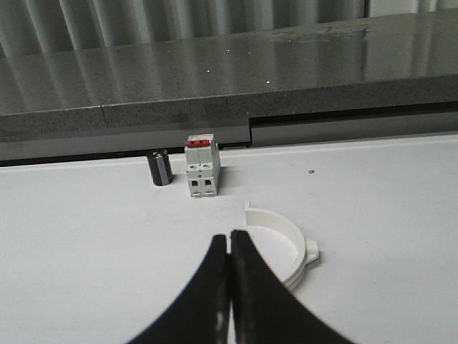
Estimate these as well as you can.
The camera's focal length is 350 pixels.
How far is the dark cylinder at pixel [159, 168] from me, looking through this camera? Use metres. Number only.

0.495

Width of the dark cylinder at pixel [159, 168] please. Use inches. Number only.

1.2

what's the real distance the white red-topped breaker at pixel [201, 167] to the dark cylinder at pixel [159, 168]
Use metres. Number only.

0.074

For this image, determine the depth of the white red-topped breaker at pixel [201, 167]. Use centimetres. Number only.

45.4

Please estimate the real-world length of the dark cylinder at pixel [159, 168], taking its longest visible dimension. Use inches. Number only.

2.0

